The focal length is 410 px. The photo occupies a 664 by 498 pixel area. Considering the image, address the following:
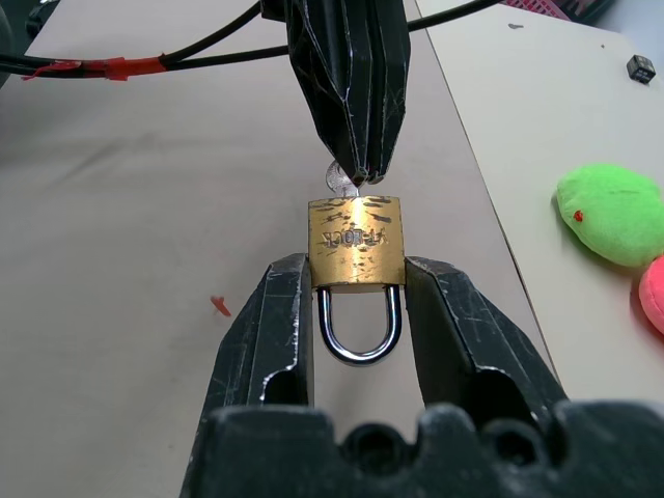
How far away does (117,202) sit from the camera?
0.831 feet

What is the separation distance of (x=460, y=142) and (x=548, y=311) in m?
0.177

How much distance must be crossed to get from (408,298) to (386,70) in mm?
60

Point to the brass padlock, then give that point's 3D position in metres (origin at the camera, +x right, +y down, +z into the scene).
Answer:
[355,242], at (0.006, -0.001, 0.106)

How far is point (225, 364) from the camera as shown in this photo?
66 mm

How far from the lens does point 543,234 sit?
340mm

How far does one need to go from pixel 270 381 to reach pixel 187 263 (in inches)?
7.73

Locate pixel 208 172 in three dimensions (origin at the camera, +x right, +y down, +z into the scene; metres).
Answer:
(-0.085, -0.051, 0.285)

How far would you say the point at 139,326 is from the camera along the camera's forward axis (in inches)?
8.45

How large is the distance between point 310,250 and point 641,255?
1.029 ft

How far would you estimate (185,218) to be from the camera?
259 mm

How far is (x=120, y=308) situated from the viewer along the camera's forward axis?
8.55 inches

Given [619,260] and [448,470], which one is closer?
[448,470]

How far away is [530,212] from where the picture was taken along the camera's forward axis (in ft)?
1.159

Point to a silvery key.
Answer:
(341, 180)

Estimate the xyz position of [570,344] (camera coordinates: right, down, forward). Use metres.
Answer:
(0.162, 0.067, 0.279)

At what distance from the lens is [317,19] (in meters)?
0.104

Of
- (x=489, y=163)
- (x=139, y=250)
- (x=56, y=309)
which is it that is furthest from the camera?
(x=489, y=163)

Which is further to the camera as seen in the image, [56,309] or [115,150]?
[115,150]
